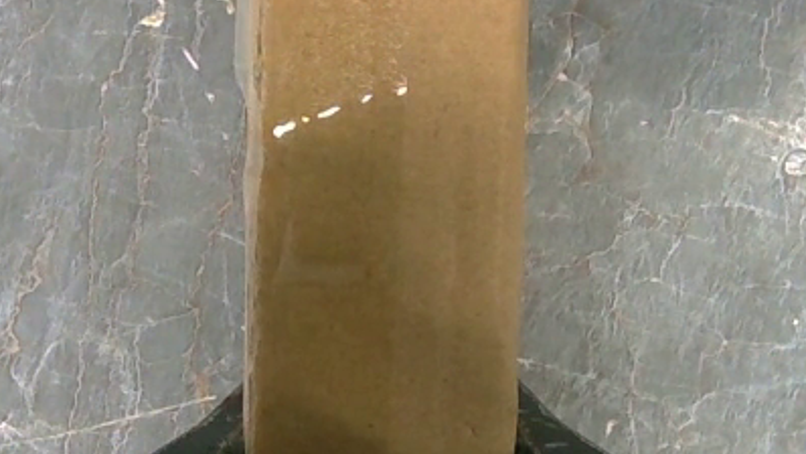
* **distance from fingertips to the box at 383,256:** 0.06 m.
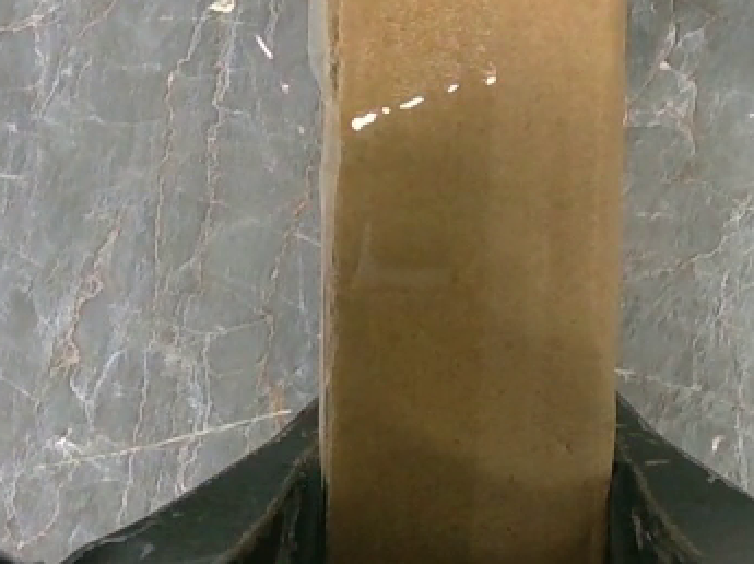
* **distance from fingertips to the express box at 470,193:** 0.07 m.
